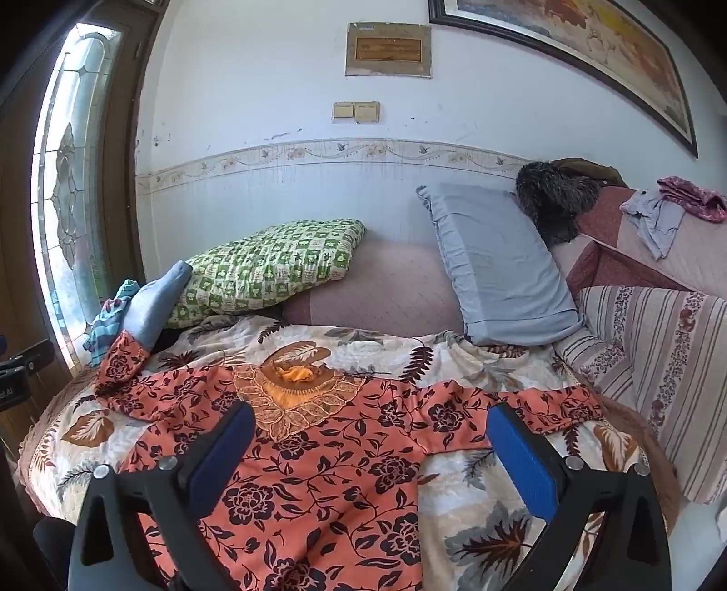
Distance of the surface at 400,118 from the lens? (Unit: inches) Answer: 33 in
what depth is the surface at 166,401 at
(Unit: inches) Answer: 18 in
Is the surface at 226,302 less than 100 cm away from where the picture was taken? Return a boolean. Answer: true
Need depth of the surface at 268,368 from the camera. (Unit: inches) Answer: 23 in
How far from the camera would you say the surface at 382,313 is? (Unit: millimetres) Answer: 790 mm
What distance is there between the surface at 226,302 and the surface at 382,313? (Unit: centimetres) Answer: 44 cm
